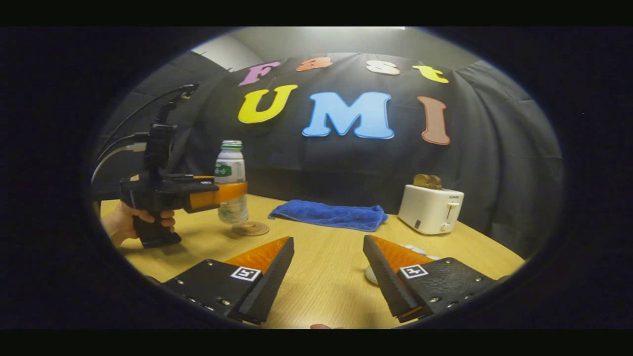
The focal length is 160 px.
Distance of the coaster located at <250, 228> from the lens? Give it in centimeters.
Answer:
34.8 cm
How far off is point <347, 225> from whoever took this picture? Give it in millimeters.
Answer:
435 mm
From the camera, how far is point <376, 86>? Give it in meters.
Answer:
0.596 m
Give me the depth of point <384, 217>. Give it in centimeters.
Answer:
47.5 cm
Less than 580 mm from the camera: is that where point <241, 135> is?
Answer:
no
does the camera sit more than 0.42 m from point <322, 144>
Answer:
yes
